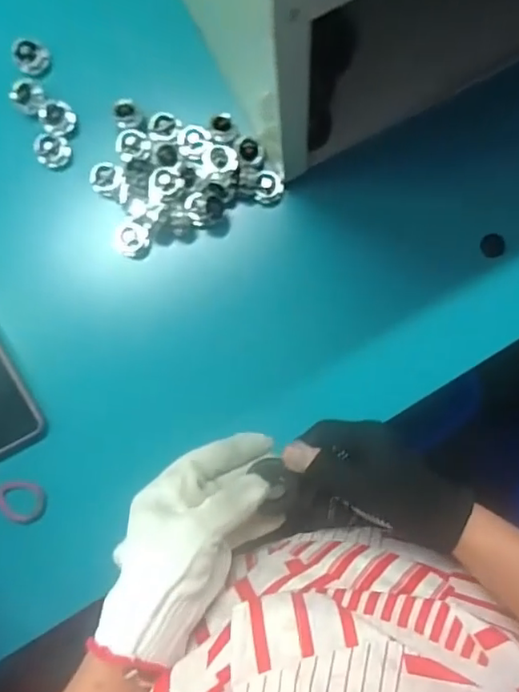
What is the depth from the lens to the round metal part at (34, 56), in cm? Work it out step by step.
Edge pixels: (12, 58), (51, 58)
True span across the line of sight ≈ 3.2 cm
Span in pixels = 51 − 12 = 39 px
Focal length ≈ 570 px
Distance from the camera = focal length × true span / span in pixels = 570 × 3.2 / 39 = 46.8 cm
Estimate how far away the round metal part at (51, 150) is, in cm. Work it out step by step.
Edge pixels: (34, 152), (73, 152)
True span across the line of sight ≈ 3.2 cm
Span in pixels = 73 − 34 = 39 px
Distance from the camera = focal length × true span / span in pixels = 570 × 3.2 / 39 = 46.8 cm
